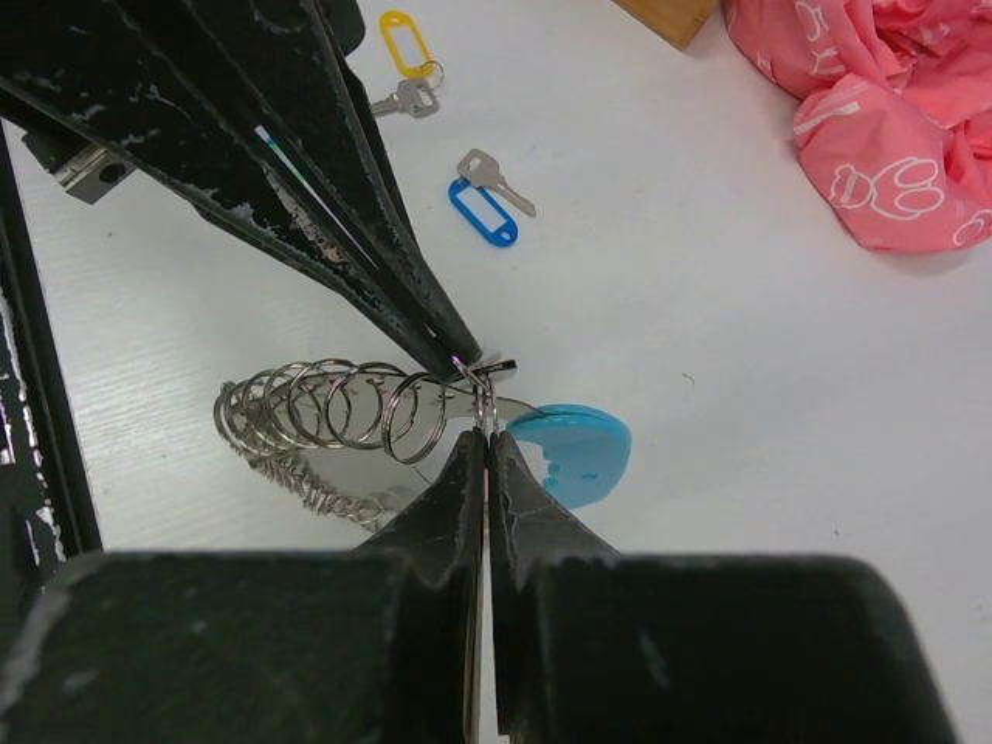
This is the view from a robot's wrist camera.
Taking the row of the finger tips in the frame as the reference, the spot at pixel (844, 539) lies below it.
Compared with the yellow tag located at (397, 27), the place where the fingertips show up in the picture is lower.
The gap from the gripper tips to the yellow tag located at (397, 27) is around 31.5 cm.
